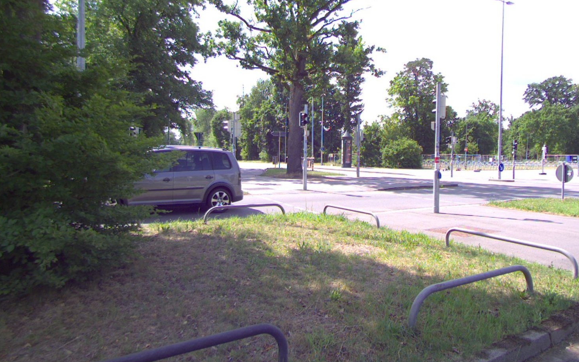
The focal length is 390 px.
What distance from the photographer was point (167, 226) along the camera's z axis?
274 inches

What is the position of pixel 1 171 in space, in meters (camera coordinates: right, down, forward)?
(-2.52, -0.08, 3.47)

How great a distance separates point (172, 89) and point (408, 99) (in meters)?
54.5

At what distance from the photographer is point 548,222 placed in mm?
8708

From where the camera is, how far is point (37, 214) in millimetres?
3408

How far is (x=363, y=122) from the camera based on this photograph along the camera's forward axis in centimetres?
6037

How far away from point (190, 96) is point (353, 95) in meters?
44.7

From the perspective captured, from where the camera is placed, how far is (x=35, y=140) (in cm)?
399

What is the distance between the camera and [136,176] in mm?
3914

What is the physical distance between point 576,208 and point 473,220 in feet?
13.0

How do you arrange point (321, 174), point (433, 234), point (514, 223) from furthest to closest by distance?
point (321, 174), point (514, 223), point (433, 234)

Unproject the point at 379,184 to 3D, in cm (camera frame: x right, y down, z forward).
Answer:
(422, 13, 1815)

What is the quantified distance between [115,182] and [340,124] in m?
67.5

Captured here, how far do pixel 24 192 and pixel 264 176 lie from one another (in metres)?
19.5

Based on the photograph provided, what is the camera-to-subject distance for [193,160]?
9.92 m

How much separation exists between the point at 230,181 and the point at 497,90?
79.3 feet

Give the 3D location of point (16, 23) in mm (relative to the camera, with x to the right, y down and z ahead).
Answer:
(-2449, -1364, 3494)

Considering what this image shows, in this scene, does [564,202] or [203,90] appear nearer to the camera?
[564,202]

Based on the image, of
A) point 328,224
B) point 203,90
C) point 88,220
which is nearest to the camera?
point 88,220

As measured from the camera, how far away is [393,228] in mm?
7745

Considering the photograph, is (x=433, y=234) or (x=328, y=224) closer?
(x=433, y=234)

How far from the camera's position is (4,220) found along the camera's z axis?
10.6 ft

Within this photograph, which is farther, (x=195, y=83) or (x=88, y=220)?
(x=195, y=83)
